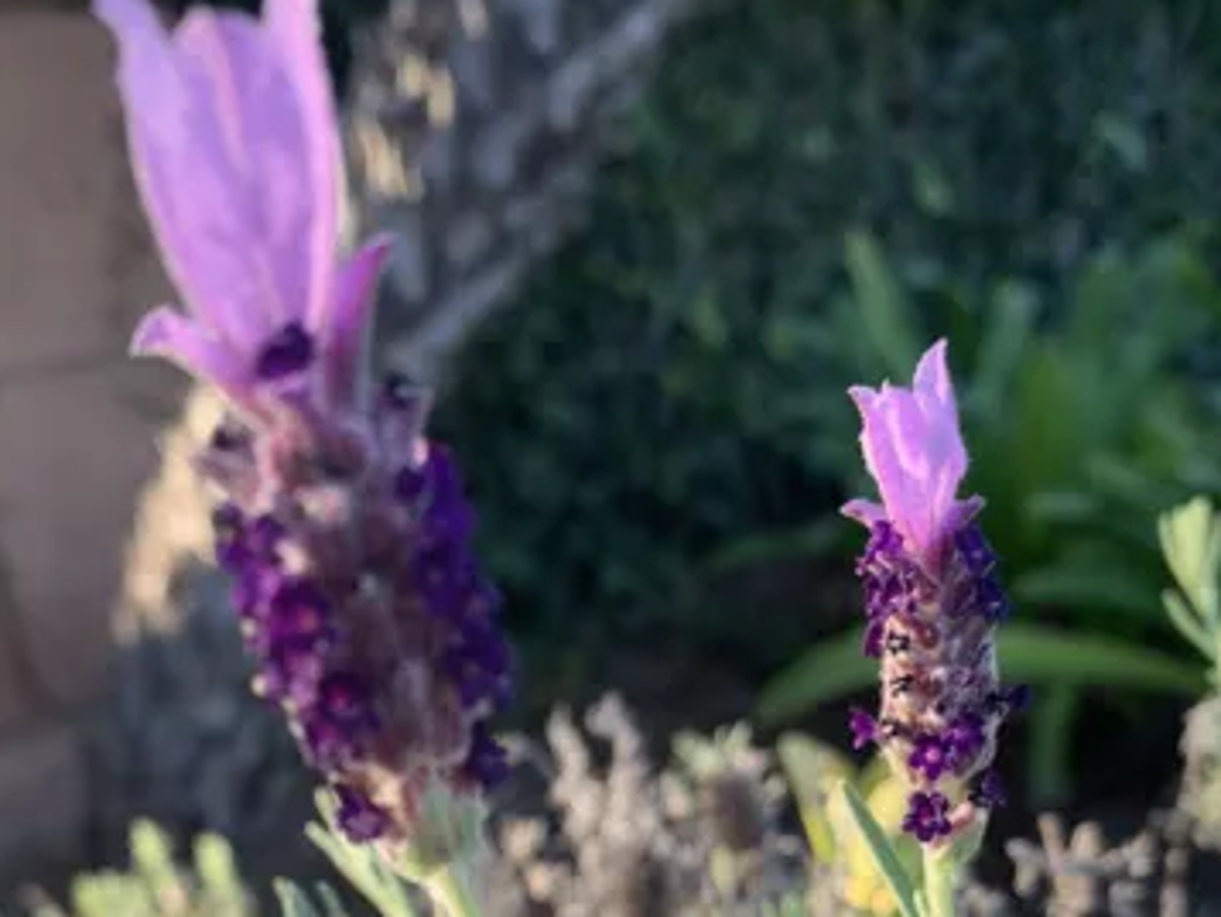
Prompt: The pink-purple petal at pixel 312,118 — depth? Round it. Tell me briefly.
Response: Close to 21 centimetres.

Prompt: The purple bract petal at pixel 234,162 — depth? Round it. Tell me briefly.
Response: Close to 21 centimetres.

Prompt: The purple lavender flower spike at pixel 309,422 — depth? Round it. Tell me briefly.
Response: Close to 23 centimetres.

